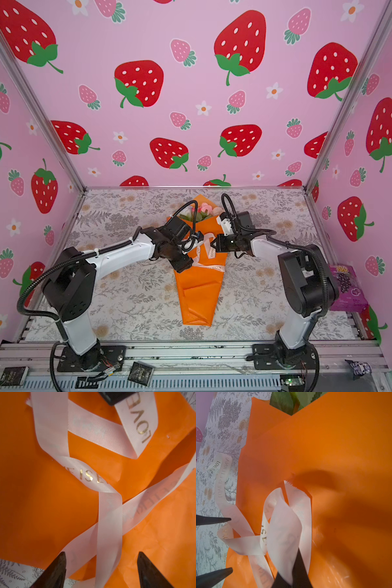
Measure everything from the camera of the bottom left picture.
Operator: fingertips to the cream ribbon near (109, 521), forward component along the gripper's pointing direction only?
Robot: Around 3.1 cm forward.
